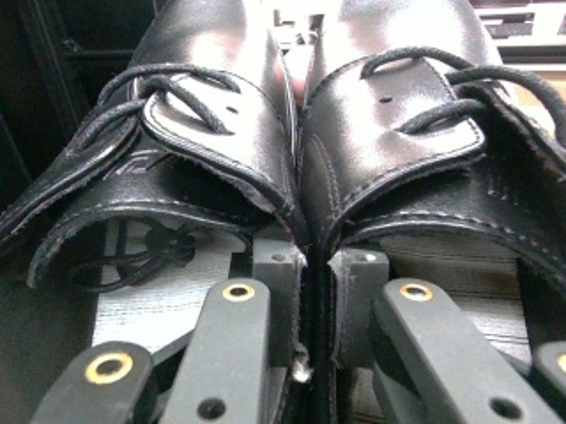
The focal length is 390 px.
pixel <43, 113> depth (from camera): 106.9 centimeters
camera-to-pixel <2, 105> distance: 97.7 centimeters
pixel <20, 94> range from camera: 100.7 centimeters
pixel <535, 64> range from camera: 93.1 centimeters
